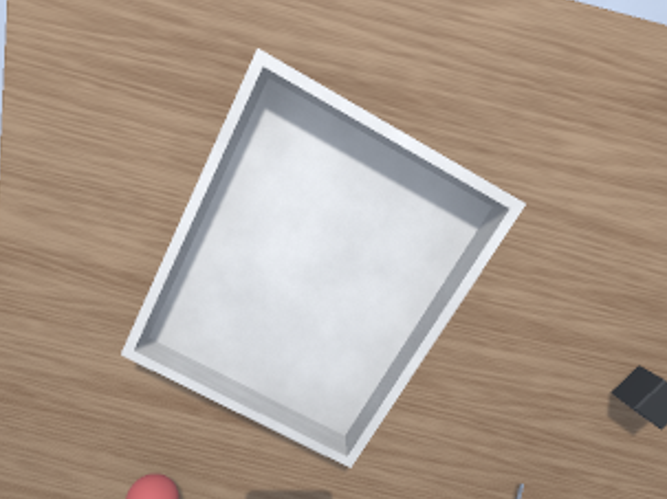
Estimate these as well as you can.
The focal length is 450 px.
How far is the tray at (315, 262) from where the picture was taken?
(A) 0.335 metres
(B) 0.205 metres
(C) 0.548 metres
(A) 0.335 metres
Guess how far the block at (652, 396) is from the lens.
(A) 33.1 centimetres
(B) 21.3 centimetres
(A) 33.1 centimetres
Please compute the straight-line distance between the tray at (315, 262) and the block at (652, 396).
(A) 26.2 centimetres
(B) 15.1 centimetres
(A) 26.2 centimetres
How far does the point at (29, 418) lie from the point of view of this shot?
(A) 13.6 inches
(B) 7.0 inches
(A) 13.6 inches
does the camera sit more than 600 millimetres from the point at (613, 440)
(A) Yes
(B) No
(B) No
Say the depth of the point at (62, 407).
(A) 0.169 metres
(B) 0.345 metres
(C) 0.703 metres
(B) 0.345 metres
